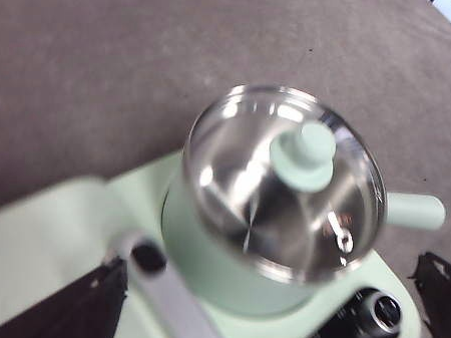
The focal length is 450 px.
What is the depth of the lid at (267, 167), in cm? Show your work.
Physical span ≈ 15.3 cm
Endpoints: (209, 109), (360, 260)
Span in the image = √((360 − 209)² + (260 − 109)²) = 214 px
Depth = focal length × physical span / span in the image = 450 × 15.3 / 214 = 32.2 cm
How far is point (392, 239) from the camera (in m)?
0.528
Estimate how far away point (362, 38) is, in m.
0.732
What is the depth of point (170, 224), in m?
0.341
